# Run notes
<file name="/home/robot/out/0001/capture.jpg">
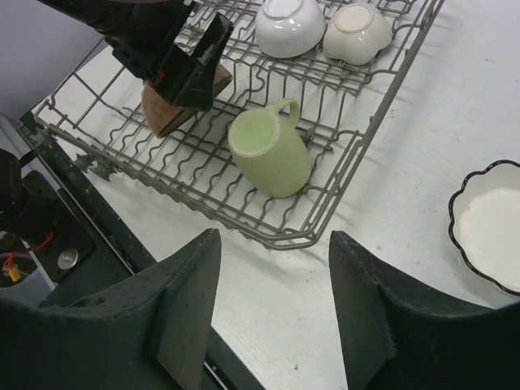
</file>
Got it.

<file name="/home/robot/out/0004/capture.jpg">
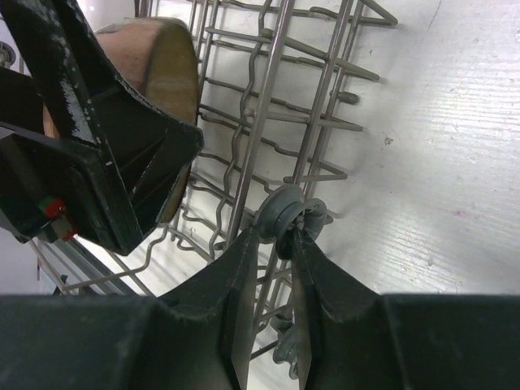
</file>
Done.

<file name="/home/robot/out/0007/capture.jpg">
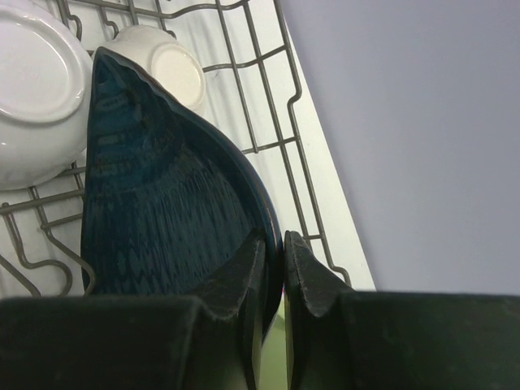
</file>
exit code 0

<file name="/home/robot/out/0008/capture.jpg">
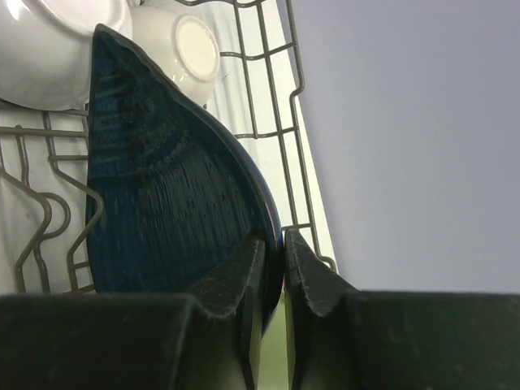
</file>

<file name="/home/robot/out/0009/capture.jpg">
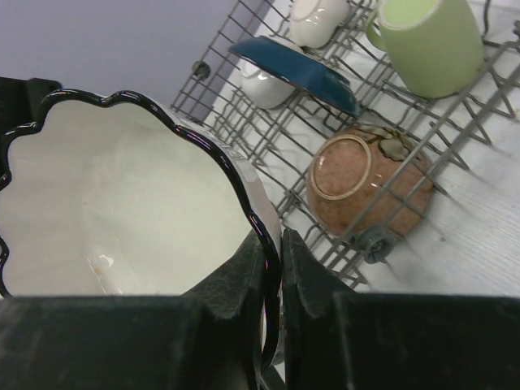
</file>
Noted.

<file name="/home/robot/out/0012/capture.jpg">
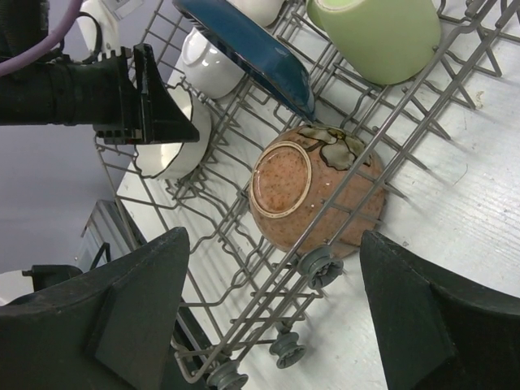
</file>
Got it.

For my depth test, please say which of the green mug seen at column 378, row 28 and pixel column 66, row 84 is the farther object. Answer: pixel column 66, row 84
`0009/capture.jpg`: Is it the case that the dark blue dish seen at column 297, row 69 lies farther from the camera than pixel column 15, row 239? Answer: Yep
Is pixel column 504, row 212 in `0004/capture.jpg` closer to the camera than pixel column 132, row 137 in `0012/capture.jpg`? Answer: Yep
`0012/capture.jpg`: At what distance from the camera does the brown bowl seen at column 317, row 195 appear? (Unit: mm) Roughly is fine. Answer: 271
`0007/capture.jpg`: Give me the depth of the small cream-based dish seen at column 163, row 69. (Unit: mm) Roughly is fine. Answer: 260
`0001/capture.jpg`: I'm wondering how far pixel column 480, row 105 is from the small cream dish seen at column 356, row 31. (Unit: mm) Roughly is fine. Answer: 189
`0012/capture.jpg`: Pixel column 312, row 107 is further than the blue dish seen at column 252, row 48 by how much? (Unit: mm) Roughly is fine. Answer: 61
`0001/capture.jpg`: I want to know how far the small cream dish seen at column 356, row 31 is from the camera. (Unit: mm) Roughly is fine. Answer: 470
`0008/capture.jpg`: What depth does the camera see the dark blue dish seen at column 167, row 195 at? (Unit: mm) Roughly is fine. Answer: 182
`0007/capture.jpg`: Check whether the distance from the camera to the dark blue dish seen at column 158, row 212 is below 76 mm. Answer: Nope
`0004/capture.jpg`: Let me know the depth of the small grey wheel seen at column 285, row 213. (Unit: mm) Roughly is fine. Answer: 139
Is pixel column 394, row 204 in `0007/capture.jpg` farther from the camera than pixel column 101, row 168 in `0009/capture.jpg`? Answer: Yep
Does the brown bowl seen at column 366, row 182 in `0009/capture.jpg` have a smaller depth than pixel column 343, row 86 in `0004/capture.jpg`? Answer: Nope
